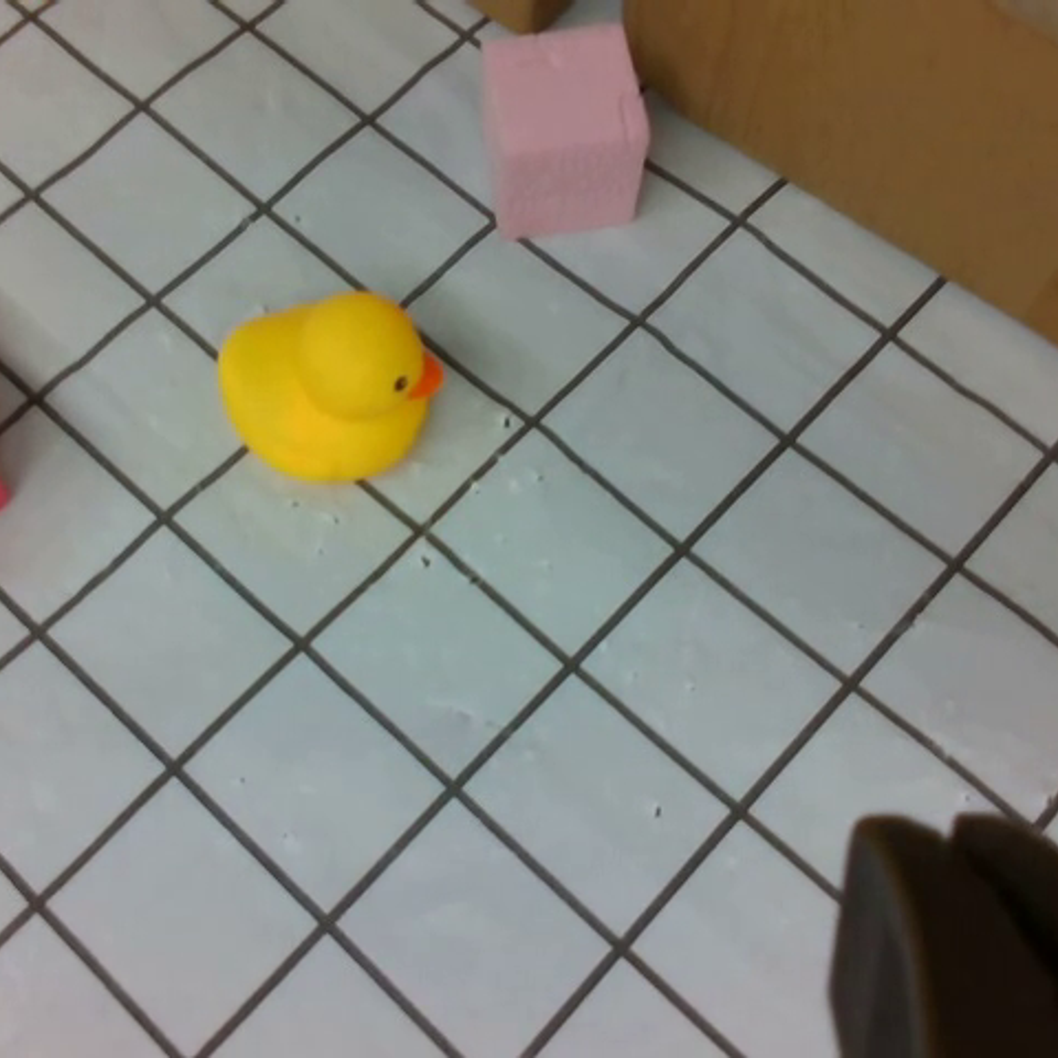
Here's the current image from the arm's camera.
If the yellow rubber duck rolls and bumps the pink cube near [567, 115], does the pink cube near [567, 115] get pushed right or left as the camera sees it?
=> right
If the photo were rotated a quarter turn clockwise, would the yellow rubber duck end up nearer the bottom or top?
=> top
Which of the yellow rubber duck or the pink cube near [567, 115] survives longer if the picture is cropped upward from its bottom?
=> the pink cube
Reading the picture as a north-up map, is the yellow rubber duck further north than the pink cube near [567, 115]?
=> no
